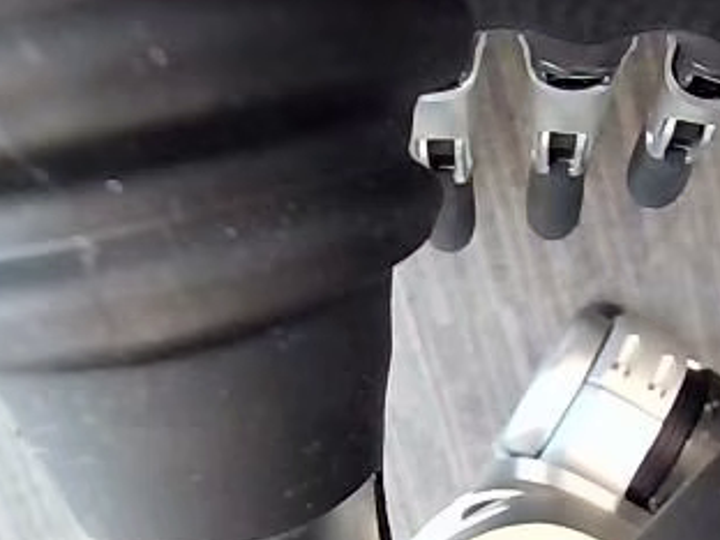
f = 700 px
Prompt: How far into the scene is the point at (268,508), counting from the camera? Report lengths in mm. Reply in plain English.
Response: Looks like 60 millimeters.

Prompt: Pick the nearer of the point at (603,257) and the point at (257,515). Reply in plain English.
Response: That would be the point at (257,515).

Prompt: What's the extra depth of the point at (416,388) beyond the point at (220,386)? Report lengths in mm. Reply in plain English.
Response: It's 536 millimeters farther away.

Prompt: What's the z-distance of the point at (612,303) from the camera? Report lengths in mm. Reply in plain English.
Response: That's 535 millimeters.

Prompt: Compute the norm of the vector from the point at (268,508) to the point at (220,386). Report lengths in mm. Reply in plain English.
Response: 13 millimeters or so.

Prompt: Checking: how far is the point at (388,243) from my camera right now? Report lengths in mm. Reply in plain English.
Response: Roughly 55 millimeters from the viewpoint.

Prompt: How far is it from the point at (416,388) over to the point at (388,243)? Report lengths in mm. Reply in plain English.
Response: Best guess: 549 millimeters.

